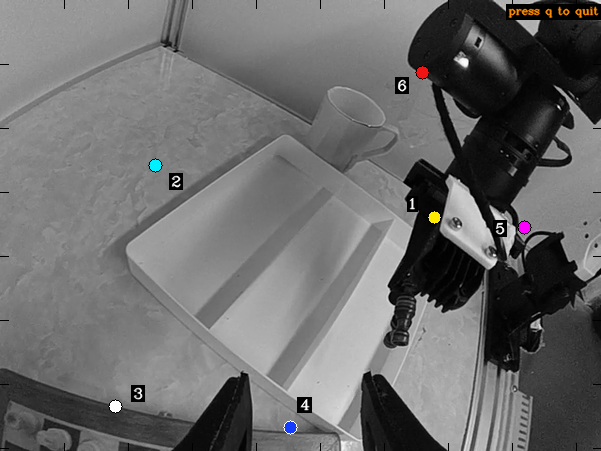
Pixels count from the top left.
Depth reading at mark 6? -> 18.3 centimetres
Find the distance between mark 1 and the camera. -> 21.6 centimetres
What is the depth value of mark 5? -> 56.6 centimetres
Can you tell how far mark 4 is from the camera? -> 25.4 centimetres
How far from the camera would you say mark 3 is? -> 19.5 centimetres
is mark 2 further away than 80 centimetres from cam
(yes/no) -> No
